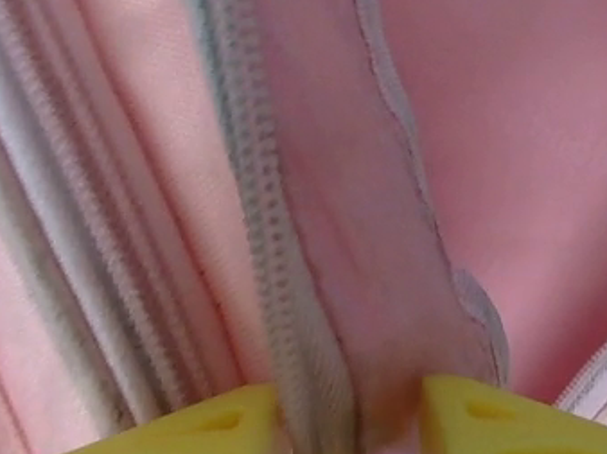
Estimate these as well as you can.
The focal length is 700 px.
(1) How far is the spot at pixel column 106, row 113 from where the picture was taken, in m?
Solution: 0.085
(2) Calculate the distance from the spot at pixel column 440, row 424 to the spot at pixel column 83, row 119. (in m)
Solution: 0.054
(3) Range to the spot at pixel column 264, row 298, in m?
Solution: 0.078
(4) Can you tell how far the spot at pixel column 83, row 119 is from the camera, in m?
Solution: 0.083
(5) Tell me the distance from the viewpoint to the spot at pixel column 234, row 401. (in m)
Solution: 0.088
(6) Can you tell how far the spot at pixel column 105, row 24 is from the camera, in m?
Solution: 0.083
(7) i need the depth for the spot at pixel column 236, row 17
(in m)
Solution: 0.074
